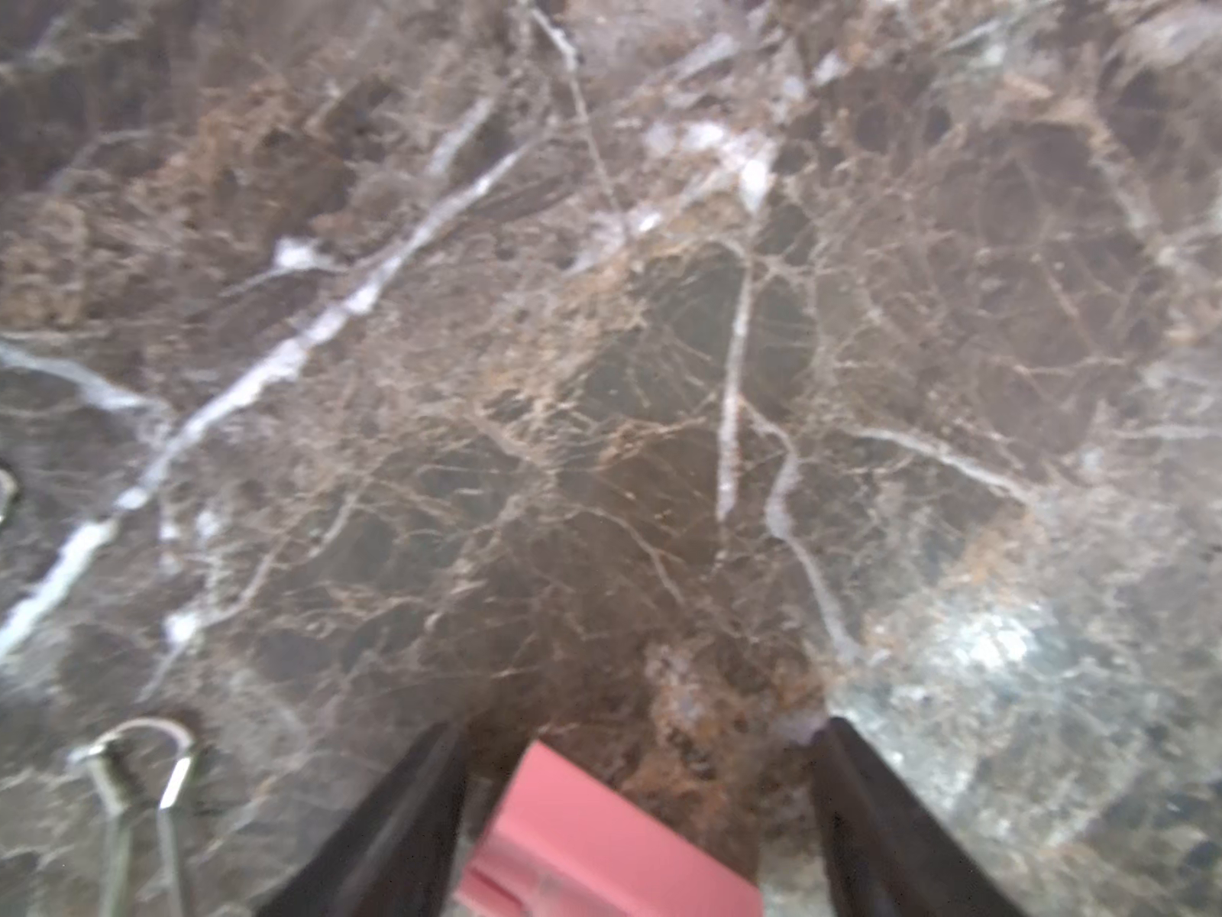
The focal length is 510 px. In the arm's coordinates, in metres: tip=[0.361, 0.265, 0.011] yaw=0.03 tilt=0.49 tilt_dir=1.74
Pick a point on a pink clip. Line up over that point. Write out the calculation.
Pink clip: pixel (594, 832)
Going straight down, the gripper lands at: (635, 742)
Gap right in the picture: about -0.006 m
Gap up in the picture: about -0.008 m
Picture right, in the arm's axes = (cos(yaw), sin(yaw)) = (cos(0.03), sin(0.03)) = (1.000, 0.030)
Picture up, in the arm's axes = (-sin(yaw), cos(yaw)) = (-0.030, 1.000)
Move = gap right * picture right + gap up * picture up = -0.006 * (1.000, 0.030) + (-0.008) * (-0.030, 1.000) = (-0.006, -0.008) m
Goal = tip + move = (0.361, 0.265) + (-0.006, -0.008) = (0.355, 0.257) m
Length of the move = sqrt((-0.006)^2 + (-0.008)^2) = 0.010 m
Lined up to begin with (within 0.02 m)? 0.010 < 0.02, so yes
